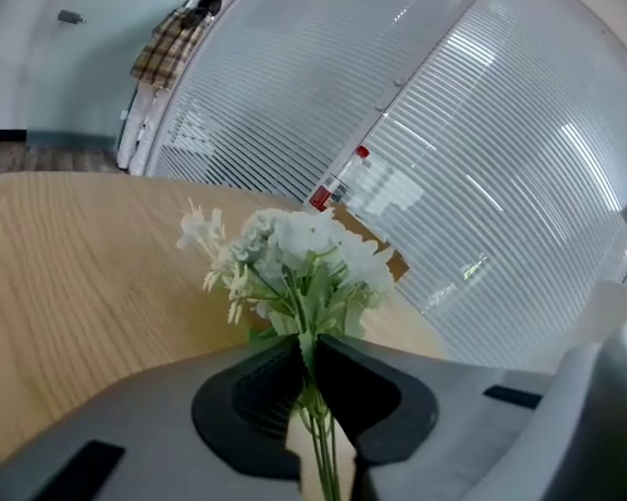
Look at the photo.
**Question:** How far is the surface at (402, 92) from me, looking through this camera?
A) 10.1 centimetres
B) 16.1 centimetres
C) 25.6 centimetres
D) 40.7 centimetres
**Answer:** D)

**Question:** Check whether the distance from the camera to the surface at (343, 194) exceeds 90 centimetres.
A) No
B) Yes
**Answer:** A)

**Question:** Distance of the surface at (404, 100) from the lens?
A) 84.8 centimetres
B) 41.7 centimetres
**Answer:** B)

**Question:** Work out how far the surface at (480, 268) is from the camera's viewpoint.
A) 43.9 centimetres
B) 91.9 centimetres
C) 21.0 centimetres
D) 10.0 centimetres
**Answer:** A)

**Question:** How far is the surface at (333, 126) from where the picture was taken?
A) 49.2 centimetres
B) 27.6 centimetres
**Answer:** A)

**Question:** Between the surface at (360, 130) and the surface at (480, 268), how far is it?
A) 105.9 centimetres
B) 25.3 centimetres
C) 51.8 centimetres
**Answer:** C)

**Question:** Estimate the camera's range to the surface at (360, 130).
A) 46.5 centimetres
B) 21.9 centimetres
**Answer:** A)

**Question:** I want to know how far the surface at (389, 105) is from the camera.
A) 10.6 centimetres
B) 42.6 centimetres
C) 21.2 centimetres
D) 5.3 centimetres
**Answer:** B)

